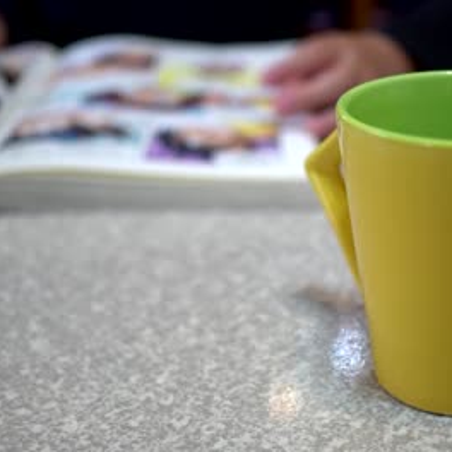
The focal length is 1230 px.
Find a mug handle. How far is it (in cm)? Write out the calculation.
Pixel: (334, 196)
Edge pixels: (321, 144), (360, 288)
Apparent size = √((360 − 321)² + (288 − 144)²) = 149 px
Actual size ≈ 5.4 cm
Distance = focal length × actual size / apparent size = 1230 × 5.4 / 149 = 44.6 cm
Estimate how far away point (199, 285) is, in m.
0.538
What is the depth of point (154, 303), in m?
0.520
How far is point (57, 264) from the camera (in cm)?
56.6
